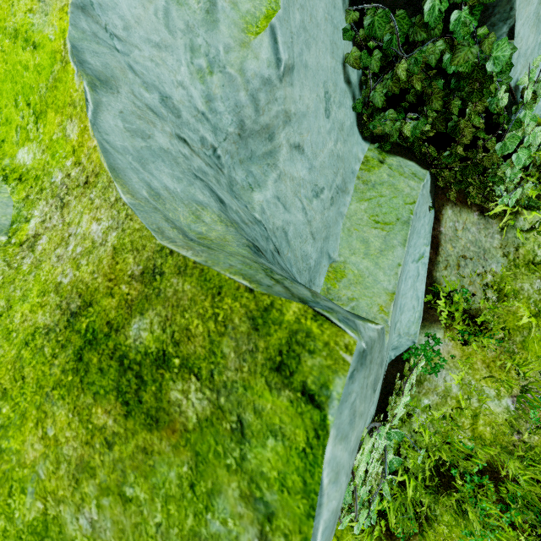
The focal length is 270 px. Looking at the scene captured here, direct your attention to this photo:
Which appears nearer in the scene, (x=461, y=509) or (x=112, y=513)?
(x=112, y=513)

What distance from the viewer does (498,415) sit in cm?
349

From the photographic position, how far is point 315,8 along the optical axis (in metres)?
2.03

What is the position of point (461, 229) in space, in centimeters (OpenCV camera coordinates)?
(270, -58, 383)

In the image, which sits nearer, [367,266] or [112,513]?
[112,513]

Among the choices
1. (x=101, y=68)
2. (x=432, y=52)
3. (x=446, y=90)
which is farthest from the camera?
(x=446, y=90)

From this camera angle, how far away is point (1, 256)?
99 centimetres

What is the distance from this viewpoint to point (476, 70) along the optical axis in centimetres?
221

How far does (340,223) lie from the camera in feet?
9.46

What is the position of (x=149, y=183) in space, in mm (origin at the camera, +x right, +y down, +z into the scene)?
(-495, -353, 1104)

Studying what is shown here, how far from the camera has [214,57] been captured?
1.65m

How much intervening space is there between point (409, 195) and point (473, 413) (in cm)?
299

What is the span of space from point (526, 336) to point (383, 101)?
11.7 ft

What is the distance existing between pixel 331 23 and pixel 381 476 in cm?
459

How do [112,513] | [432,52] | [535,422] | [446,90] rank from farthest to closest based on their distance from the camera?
[535,422], [446,90], [432,52], [112,513]

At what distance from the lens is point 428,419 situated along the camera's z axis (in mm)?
3592

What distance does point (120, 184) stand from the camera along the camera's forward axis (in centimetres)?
96

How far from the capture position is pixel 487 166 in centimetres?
295

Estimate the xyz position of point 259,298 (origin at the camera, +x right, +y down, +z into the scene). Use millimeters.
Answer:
(-25, 67, 643)

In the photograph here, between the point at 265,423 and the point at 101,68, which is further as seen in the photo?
the point at 101,68

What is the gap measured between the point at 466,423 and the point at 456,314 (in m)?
1.43

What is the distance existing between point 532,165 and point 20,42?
4637 millimetres

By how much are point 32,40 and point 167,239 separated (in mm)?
1357
